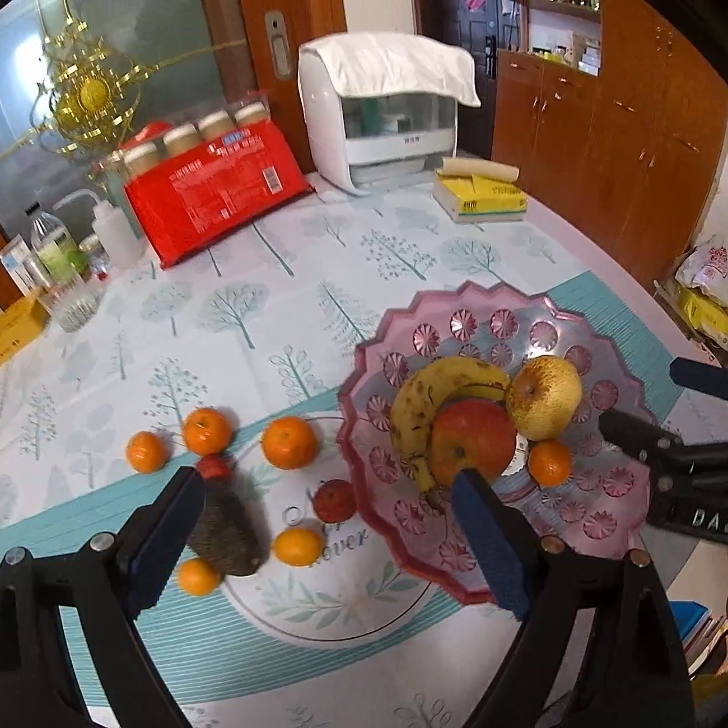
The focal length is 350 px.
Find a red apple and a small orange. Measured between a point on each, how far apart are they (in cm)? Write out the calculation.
Red apple: at (473, 433), depth ≈ 22.4 cm
Small orange: at (290, 443), depth ≈ 26.8 cm
Gap across the image ≈ 13.2 cm
Depth gap = 26.8 - 22.4 = 4.4 cm
Straight-line distance = √(gap across the image² + depth gap²) = √(13.2² + 4.4²) = 13.9 cm
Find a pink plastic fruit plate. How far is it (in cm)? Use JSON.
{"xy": [598, 512], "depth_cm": 19.0}
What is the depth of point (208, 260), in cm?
48.7
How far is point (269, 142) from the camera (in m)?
0.464
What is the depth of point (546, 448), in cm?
23.2
